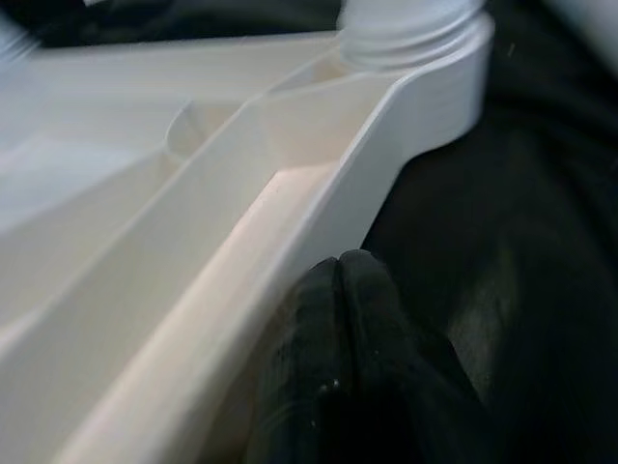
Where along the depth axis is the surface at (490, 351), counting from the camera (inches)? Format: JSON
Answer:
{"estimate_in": 3.7}
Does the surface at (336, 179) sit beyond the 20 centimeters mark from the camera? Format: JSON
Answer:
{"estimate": false}
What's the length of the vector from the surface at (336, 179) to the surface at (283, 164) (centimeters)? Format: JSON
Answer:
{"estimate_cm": 4.1}
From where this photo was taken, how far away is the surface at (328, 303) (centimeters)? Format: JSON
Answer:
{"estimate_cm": 6.8}
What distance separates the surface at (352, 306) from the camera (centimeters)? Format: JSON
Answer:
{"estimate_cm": 7.0}
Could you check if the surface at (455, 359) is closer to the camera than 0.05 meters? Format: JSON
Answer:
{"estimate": false}
